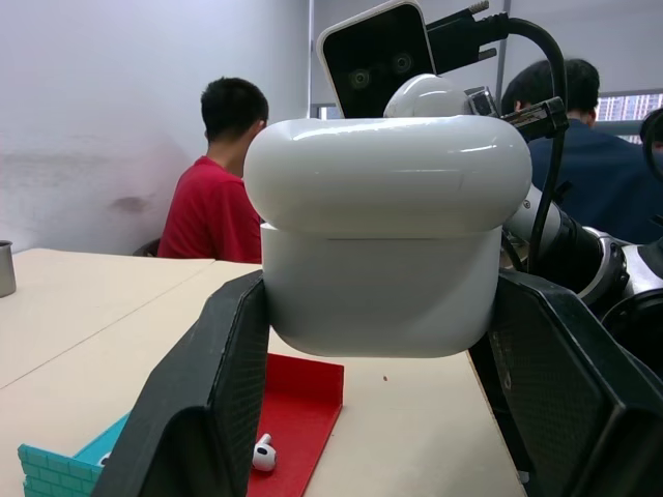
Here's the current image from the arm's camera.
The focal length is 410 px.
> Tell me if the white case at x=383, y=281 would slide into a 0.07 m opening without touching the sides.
yes
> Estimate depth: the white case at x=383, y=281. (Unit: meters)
Around 0.085 m.
